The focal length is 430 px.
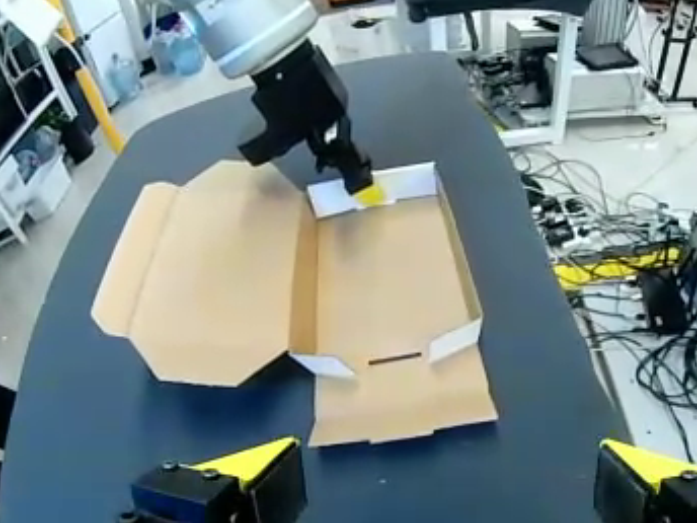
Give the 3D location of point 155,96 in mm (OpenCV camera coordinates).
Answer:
(-1820, -1475, 3405)

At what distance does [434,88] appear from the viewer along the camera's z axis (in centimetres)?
62.9

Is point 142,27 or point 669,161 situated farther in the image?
point 142,27

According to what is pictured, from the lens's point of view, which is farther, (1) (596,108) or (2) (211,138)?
(1) (596,108)

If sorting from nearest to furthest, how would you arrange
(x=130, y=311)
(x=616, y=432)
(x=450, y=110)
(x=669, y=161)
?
(x=616, y=432), (x=130, y=311), (x=450, y=110), (x=669, y=161)

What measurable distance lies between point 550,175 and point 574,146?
253mm

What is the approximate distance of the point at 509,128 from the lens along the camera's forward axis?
5.720 ft

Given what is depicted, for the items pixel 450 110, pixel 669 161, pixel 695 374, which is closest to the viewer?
pixel 450 110

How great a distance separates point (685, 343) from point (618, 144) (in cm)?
111.8

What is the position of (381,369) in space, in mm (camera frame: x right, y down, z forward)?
(25, 86, 333)

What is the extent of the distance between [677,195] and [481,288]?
61.35 inches

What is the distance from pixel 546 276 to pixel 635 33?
6.479ft

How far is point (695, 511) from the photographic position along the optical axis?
0.048 meters

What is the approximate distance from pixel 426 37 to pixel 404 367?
4.373 ft

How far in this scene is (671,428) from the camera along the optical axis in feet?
2.427

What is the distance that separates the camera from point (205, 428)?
341 millimetres

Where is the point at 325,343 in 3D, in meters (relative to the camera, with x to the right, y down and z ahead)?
(-0.021, 0.070, 0.365)

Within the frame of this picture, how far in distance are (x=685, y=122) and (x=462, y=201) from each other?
2097 mm

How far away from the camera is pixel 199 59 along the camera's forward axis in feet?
11.372

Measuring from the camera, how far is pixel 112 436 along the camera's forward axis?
1.175 feet

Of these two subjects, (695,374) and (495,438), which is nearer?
(495,438)

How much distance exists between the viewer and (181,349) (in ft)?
1.046

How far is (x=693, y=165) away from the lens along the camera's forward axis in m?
1.428
